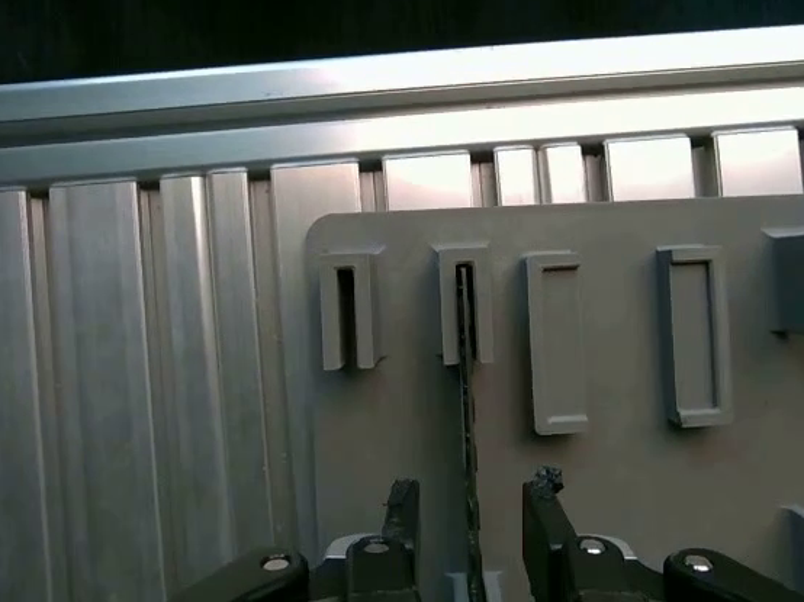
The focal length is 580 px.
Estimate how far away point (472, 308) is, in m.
0.175
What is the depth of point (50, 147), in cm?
20.1
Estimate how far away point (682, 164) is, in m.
0.204
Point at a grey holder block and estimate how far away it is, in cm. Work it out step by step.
Position in the image: (691, 271)
Edge pixels: (690, 245), (698, 426)
Apparent size = √((698 − 690)² + (426 − 245)²) = 181 px
Physical size ≈ 5.9 cm
Depth = focal length × physical size / apparent size = 580 × 5.9 / 181 = 18.9 cm
